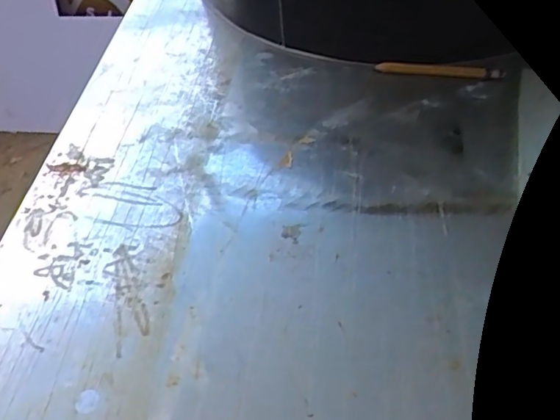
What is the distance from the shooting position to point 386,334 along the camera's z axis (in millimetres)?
293

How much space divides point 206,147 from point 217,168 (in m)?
0.025

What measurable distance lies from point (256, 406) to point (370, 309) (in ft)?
0.267

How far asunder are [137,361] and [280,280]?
89mm

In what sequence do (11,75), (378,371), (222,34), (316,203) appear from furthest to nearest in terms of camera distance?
(11,75), (222,34), (316,203), (378,371)

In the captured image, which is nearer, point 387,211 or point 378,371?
point 378,371

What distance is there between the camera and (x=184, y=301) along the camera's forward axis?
314 mm

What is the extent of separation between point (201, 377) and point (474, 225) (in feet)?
0.600

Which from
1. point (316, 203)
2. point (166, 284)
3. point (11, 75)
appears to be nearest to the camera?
point (166, 284)

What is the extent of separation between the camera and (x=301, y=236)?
0.340 m

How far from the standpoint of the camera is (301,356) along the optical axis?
0.286m

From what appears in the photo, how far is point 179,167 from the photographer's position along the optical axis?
0.390 m

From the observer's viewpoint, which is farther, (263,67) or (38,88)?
(38,88)

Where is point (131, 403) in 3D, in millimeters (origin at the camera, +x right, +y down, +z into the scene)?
(-74, 97, 277)

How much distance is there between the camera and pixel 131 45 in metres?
0.495

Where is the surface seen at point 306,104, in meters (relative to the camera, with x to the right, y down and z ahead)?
(0.021, -0.082, 0.427)

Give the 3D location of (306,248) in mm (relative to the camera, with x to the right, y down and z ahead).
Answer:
(16, 23, 335)

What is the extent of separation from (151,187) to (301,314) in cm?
14.5

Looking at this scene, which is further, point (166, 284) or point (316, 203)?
point (316, 203)

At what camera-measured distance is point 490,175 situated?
362 mm

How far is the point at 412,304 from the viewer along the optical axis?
30.3 centimetres

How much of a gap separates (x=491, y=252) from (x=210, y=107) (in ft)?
0.773

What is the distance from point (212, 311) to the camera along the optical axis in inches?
12.13
